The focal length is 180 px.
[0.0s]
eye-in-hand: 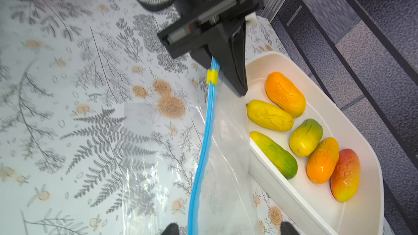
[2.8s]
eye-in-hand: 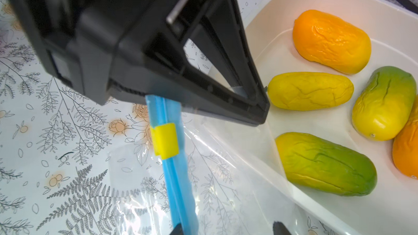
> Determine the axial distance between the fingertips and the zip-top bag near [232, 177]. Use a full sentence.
The axial distance from the jaws to the zip-top bag near [232, 177] is 10.6 cm.
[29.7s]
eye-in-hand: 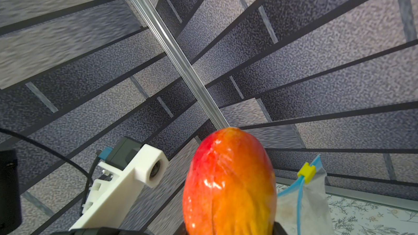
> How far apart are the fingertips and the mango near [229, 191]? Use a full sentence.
The gap between the jaw tips and the mango near [229, 191] is about 3.3 cm.
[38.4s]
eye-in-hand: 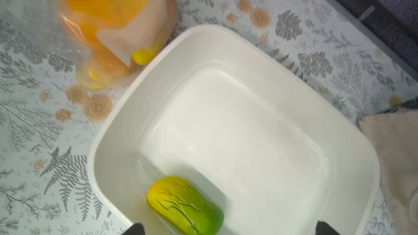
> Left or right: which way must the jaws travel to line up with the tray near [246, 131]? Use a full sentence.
The tray near [246, 131] lies to the gripper's right.
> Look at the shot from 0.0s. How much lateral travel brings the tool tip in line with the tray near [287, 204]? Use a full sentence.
Taken left-right from the claw, the tray near [287, 204] is located 9.6 cm to the right.
